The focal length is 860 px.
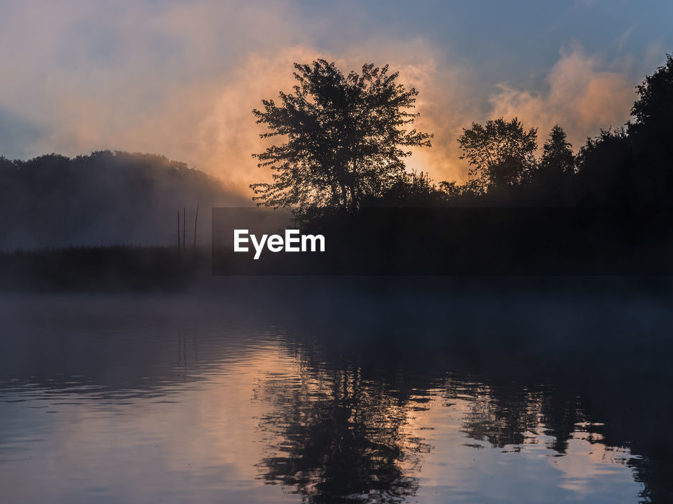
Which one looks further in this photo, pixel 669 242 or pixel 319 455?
pixel 669 242

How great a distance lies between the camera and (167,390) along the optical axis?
65.5 feet

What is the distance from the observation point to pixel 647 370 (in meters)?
24.2

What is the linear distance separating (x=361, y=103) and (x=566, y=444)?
6587 centimetres

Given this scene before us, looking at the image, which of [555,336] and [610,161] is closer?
[555,336]

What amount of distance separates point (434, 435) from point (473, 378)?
7679 millimetres

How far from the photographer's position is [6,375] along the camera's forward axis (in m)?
23.0

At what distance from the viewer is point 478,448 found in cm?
1360

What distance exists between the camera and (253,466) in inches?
490

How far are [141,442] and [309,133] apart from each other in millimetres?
64070

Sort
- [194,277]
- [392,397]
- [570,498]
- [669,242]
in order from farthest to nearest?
[194,277] → [669,242] → [392,397] → [570,498]

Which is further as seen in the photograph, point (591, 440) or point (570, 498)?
point (591, 440)

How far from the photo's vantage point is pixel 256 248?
244 feet

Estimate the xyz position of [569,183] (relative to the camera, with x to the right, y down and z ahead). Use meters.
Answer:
(17.62, -5.21, 64.53)

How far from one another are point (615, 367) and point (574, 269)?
130ft

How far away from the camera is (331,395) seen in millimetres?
19344

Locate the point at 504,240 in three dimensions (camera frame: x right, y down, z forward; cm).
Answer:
(1291, -86, 6567)

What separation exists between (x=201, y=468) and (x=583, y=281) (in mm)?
54386

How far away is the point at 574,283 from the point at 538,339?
1242 inches

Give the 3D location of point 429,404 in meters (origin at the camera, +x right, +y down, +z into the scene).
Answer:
(1.95, 3.19, 17.93)

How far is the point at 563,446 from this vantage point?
1380cm

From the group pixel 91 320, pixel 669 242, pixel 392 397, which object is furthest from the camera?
pixel 669 242

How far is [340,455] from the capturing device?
1315 centimetres
